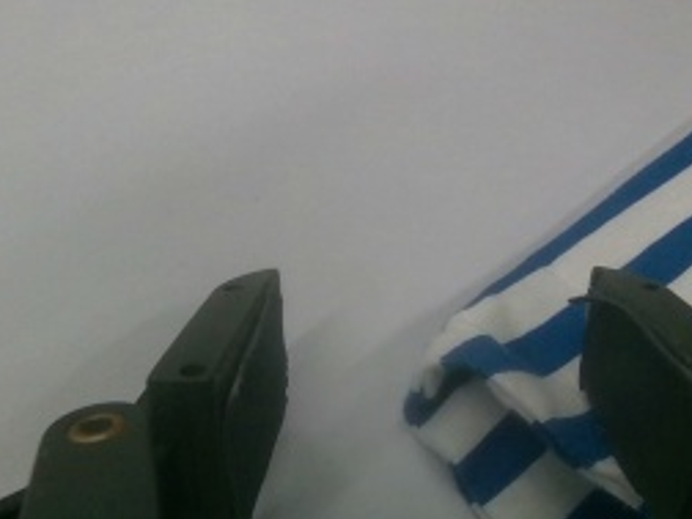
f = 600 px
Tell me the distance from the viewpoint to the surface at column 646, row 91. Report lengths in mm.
165
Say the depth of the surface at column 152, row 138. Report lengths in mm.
145
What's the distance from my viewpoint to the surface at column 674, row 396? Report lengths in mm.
71
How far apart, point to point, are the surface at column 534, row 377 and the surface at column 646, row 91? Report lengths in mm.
109
